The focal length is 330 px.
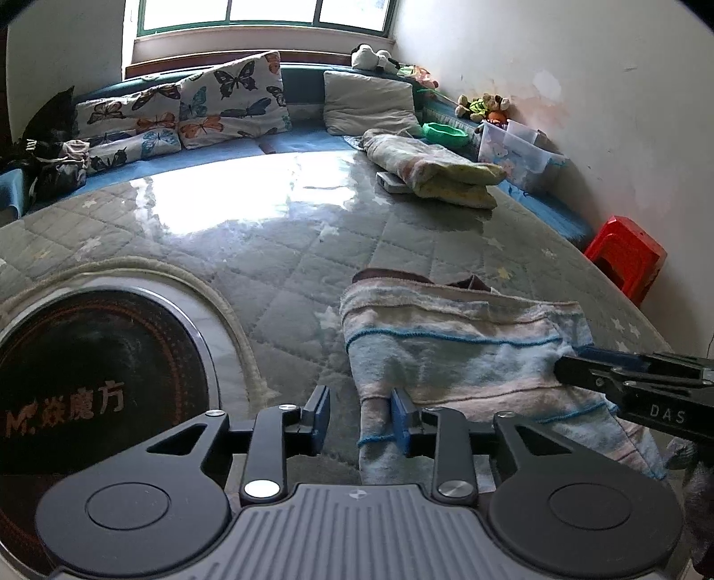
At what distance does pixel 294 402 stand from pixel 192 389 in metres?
0.065

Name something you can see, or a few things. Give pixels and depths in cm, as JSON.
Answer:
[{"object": "quilted table", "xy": [286, 263], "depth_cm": 27.2}]

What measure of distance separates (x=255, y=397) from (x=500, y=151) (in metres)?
1.728

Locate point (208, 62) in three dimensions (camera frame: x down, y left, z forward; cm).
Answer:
(-155.9, 94.2, 144.7)

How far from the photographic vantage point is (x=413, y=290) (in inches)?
8.53

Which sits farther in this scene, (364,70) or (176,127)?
(364,70)

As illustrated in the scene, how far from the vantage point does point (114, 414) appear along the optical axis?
0.156 metres

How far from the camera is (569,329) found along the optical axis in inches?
8.86

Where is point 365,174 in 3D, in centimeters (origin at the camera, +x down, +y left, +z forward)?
(-19.5, -0.6, 43.4)

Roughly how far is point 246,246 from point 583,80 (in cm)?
187.0

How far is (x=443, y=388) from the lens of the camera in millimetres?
176

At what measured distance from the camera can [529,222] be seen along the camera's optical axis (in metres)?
0.434

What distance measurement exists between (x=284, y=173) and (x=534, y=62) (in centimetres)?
186.2

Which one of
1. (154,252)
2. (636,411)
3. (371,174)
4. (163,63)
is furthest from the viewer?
(163,63)

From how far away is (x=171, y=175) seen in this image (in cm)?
36.8

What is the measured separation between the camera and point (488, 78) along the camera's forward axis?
1590 mm

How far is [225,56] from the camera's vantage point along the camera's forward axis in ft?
4.864

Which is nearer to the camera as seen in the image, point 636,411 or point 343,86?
point 636,411
